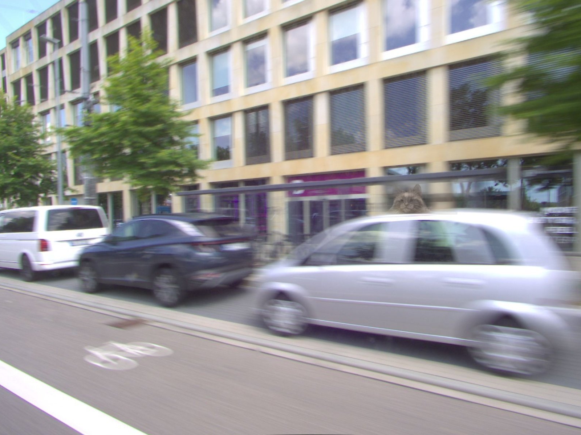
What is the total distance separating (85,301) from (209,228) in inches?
121

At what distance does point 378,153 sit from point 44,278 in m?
12.6

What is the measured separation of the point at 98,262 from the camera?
7782 mm

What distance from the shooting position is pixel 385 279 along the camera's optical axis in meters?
3.92

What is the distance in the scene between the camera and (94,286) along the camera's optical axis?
7912 millimetres

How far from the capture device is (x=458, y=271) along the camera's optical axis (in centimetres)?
355

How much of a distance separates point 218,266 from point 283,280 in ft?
6.90

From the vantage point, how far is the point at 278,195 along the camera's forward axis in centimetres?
1872

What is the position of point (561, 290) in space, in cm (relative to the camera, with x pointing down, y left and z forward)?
(64, -247, 310)

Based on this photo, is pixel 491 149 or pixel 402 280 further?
pixel 491 149

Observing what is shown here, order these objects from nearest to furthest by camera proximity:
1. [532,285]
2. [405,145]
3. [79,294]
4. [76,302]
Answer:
[532,285]
[76,302]
[79,294]
[405,145]

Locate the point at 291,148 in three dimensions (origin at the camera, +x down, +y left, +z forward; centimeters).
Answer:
(-347, -9, 1877)

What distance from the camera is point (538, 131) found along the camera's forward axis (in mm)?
6237

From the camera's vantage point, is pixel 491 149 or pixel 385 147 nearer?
pixel 491 149

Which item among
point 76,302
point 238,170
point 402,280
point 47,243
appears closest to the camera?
point 402,280

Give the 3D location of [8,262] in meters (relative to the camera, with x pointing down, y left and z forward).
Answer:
(1.25, 8.02, 10.60)

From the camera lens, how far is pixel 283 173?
728 inches

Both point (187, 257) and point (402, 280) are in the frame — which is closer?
point (402, 280)

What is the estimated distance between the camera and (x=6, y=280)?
10089 mm

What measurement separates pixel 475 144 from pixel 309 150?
768 cm

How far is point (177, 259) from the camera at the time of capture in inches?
251

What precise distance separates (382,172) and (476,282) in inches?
501

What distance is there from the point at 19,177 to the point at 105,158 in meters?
8.88
